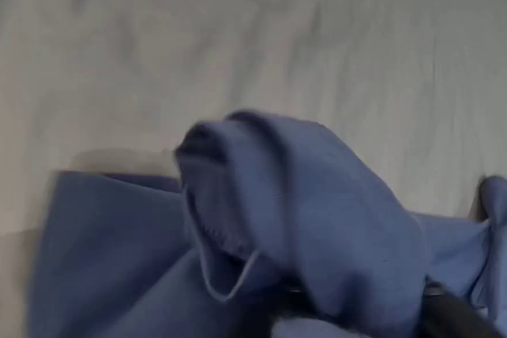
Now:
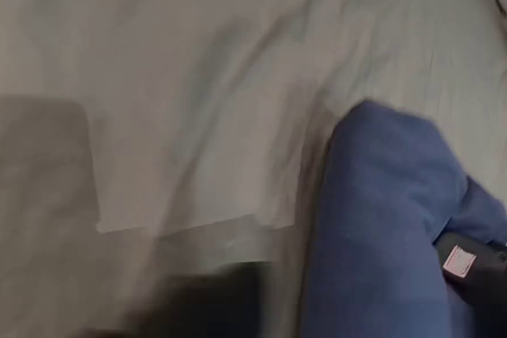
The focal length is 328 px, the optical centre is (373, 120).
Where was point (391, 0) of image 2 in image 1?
[363, 20]
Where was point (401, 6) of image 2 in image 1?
[379, 20]
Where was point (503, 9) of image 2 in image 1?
out of view
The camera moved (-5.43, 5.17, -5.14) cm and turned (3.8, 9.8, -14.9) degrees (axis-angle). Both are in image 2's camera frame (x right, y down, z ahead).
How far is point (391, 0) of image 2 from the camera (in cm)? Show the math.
Match in image 1: (363, 20)
Lens distortion: too large to triangulate
Depth by eye ≈ 33.2 cm
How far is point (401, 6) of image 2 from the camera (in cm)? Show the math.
Match in image 1: (379, 20)
Lens distortion: too large to triangulate
Depth by eye ≈ 35.0 cm
